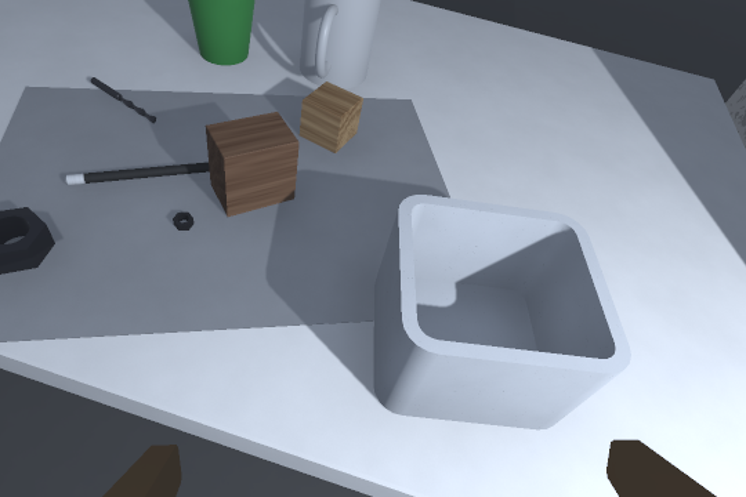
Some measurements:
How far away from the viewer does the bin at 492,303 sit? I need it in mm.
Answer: 359
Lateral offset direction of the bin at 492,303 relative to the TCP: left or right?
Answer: right
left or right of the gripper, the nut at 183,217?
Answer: left
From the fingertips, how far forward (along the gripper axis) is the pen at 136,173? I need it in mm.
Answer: 302
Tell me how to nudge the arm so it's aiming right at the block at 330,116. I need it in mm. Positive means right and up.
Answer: -20, 66
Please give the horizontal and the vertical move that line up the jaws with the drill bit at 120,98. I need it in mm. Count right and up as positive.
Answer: -213, 81
